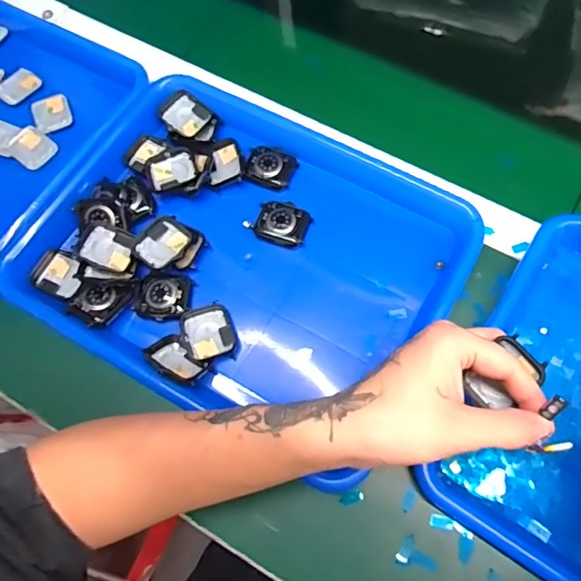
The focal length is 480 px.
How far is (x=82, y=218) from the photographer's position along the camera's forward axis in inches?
16.42

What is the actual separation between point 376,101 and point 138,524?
1.863 feet

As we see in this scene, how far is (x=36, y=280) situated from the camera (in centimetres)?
41.6

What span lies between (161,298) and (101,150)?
149mm

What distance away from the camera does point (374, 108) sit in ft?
2.132

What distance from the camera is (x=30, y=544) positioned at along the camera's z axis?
28.8 cm

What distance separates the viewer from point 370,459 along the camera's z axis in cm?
24.9

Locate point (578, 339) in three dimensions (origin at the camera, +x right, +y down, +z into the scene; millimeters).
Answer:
(224, 38, 348)

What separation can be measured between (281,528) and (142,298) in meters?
0.204

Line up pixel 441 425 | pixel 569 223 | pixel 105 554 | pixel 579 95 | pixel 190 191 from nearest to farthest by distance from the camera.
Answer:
pixel 441 425 → pixel 569 223 → pixel 190 191 → pixel 579 95 → pixel 105 554

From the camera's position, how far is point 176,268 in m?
0.400

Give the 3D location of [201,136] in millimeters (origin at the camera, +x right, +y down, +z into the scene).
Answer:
(-79, -140, 441)

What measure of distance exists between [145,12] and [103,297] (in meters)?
0.449

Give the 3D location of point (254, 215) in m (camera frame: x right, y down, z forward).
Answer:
(-0.030, -0.066, 0.418)

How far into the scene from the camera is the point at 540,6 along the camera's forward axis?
657mm

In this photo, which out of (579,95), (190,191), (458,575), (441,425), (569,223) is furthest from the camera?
(579,95)

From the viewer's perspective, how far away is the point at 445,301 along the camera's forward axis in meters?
0.355

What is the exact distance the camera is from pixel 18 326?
15.98 inches

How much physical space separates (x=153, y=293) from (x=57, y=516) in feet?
0.549

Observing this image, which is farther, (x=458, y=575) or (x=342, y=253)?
(x=342, y=253)

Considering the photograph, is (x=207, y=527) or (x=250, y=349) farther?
(x=250, y=349)

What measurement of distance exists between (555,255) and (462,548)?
233 millimetres
